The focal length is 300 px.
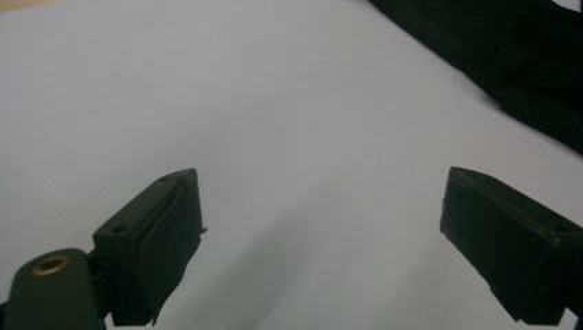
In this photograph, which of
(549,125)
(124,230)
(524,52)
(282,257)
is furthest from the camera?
(524,52)

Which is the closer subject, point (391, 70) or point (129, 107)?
point (129, 107)

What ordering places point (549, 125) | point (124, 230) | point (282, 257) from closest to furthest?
point (124, 230) < point (282, 257) < point (549, 125)

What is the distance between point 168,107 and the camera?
0.638 feet

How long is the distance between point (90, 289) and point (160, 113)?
156mm

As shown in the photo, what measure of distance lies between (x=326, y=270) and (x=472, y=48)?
248 millimetres

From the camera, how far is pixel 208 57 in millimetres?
228

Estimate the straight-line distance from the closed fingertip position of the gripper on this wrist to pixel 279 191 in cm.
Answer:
5.7

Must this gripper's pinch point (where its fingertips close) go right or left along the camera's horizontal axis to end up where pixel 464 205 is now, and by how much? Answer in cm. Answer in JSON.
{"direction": "right", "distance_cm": 3.8}

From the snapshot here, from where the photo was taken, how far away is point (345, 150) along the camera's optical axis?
19.1 cm

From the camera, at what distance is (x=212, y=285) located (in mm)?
136

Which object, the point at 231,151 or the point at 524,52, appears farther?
the point at 524,52

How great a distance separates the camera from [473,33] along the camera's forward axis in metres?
0.287

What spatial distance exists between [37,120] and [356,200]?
195 mm

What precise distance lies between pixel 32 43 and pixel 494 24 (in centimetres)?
40.7

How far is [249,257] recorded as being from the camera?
0.475 feet

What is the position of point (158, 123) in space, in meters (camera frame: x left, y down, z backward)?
(0.083, -0.026, -0.186)

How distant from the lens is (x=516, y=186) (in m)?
0.189

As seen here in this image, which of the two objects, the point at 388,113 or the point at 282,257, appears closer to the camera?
the point at 282,257

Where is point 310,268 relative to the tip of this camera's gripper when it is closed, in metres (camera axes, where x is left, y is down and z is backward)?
(0.001, 0.043, -0.032)

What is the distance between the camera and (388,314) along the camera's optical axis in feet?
0.449

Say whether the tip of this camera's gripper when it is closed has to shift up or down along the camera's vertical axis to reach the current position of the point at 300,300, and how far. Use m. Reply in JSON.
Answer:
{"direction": "down", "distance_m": 0.054}

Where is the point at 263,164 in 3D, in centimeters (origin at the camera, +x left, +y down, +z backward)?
(1.7, -0.1, -17.7)

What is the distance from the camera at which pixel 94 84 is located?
7.81 inches

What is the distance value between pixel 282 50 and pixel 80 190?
174 millimetres

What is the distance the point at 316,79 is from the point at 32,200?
18.9 centimetres

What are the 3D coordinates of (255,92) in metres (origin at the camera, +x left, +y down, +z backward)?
(0.026, -0.051, -0.212)
